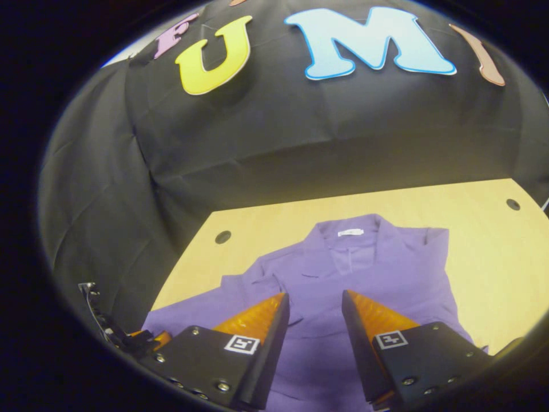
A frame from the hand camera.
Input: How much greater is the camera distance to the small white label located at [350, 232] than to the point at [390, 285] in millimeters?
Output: ~143 mm
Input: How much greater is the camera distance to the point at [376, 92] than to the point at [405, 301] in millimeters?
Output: ~114 mm
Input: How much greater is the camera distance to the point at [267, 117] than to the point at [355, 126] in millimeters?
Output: ~65 mm
